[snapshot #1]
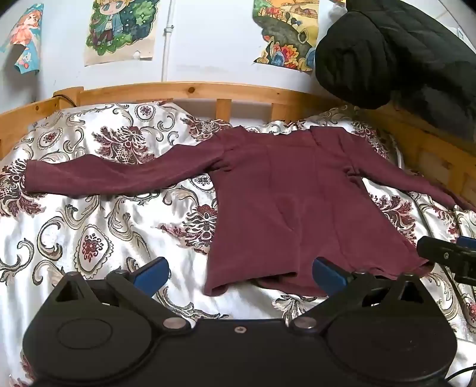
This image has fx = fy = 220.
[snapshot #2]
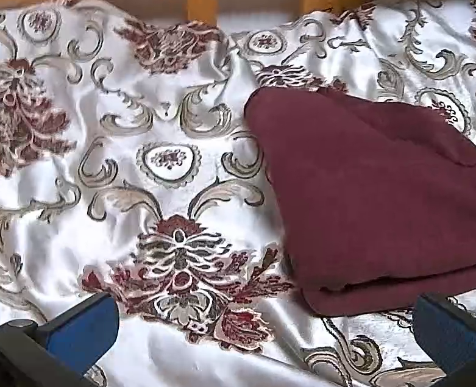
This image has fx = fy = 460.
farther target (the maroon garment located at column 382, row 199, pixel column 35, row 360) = maroon garment located at column 382, row 199
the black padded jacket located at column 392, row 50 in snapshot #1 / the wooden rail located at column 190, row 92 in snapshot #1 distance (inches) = 23
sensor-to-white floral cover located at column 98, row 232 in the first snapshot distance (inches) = 10
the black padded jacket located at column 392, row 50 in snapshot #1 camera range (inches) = 14
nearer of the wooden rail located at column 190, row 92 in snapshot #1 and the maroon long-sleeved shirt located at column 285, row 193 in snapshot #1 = maroon long-sleeved shirt
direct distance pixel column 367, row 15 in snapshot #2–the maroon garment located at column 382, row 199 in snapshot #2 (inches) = 16
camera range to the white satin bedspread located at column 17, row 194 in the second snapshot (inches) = 15
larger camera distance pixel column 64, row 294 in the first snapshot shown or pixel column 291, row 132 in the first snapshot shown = pixel column 291, row 132 in the first snapshot shown
